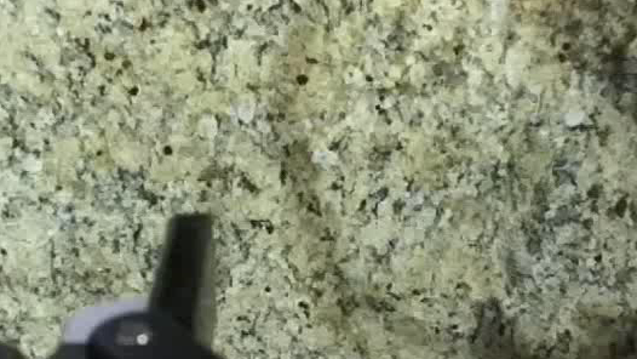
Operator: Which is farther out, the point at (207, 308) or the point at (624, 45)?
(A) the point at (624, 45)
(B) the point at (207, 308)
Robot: A
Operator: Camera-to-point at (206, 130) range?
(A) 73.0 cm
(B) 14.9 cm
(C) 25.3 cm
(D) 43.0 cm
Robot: D
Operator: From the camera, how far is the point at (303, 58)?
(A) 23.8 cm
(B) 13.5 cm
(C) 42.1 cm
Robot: C
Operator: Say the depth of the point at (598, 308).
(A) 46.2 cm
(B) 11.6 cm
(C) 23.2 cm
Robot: A
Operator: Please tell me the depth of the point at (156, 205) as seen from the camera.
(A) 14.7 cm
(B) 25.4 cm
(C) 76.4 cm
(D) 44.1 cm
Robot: D
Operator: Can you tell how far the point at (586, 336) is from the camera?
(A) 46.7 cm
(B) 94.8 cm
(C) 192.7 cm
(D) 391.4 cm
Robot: A
